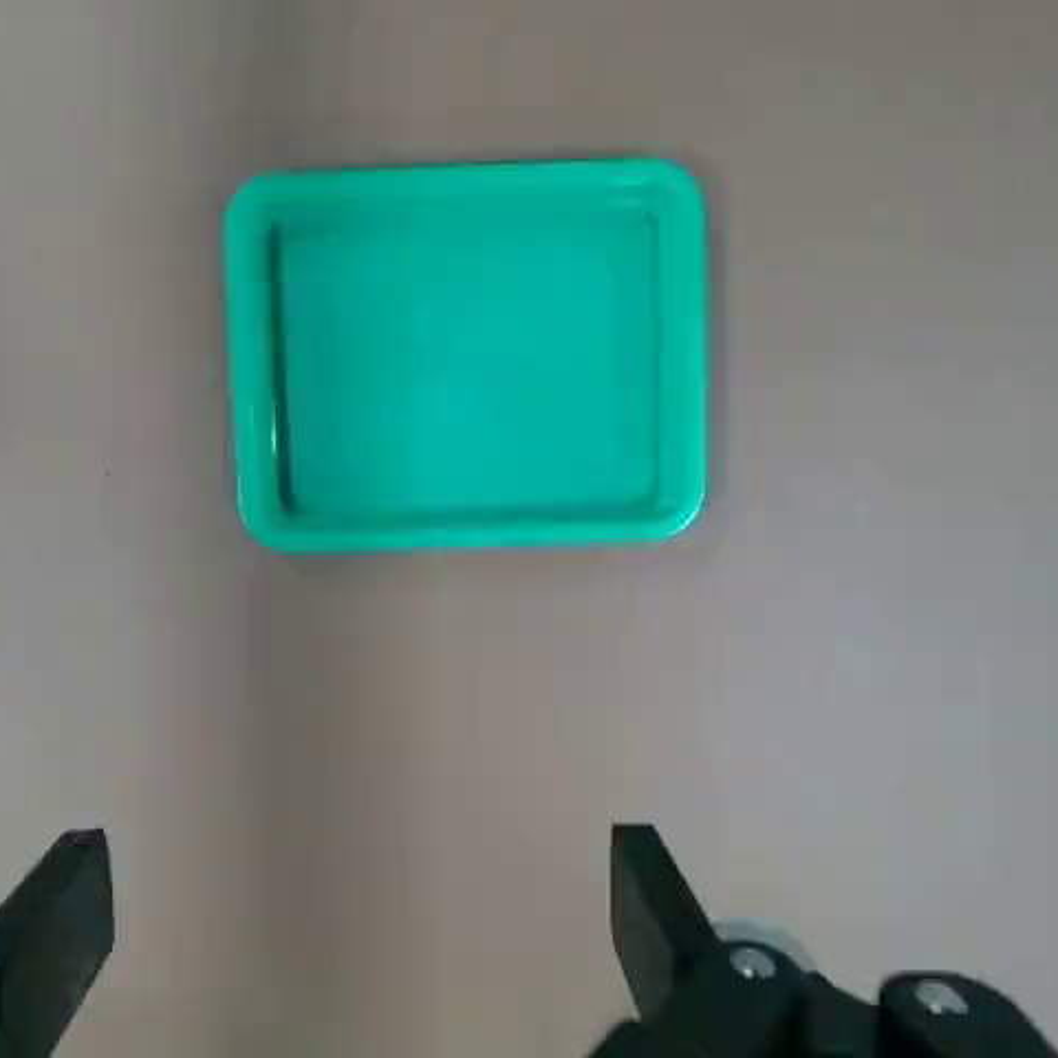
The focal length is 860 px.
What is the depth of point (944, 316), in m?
0.610
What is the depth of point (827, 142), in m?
0.601
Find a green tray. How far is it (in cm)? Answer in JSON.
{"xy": [470, 351], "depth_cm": 62.2}
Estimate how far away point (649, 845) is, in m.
0.130
